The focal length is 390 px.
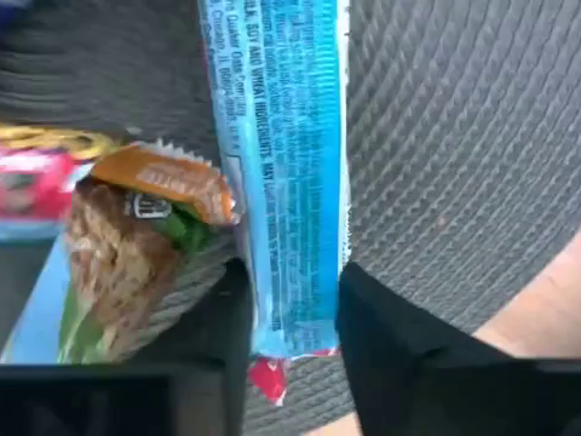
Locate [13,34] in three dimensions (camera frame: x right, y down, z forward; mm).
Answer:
(-72, -48, 97)

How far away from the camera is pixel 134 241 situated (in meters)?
0.093

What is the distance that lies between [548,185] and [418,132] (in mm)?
55

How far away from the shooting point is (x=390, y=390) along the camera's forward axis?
0.070 meters

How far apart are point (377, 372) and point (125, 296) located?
0.060 meters

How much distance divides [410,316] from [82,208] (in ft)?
0.254

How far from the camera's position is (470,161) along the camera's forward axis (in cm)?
13.4

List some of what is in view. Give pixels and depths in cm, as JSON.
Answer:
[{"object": "tan bar", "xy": [126, 242], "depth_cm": 9.3}, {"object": "blue bar", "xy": [283, 144], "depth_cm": 8.6}]

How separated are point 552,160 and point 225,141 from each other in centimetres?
11.6

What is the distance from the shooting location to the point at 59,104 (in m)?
0.106

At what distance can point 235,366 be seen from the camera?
2.79 inches

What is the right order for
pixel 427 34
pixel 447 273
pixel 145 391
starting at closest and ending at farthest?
pixel 145 391, pixel 427 34, pixel 447 273

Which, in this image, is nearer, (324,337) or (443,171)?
(324,337)

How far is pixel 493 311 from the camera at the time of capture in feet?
0.528

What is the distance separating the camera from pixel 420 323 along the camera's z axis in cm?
7.1

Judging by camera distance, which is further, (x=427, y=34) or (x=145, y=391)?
(x=427, y=34)

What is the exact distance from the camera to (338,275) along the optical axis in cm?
9.7

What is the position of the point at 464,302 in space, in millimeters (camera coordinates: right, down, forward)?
(67, 32, 155)
